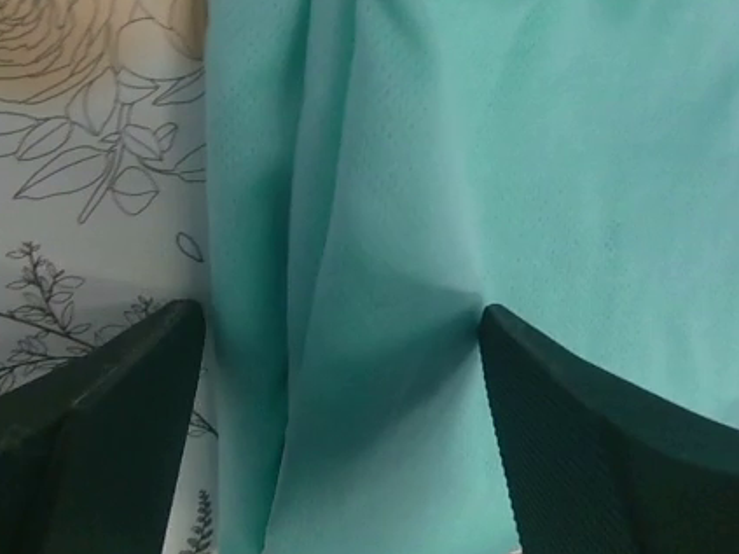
How far forward is the teal cloth at (570, 65), measured from the fingertips along where the gripper points in cm? A rough figure will do. Leave out the unit. 4
In this picture, the teal cloth at (570, 65) is left of the gripper or right? right
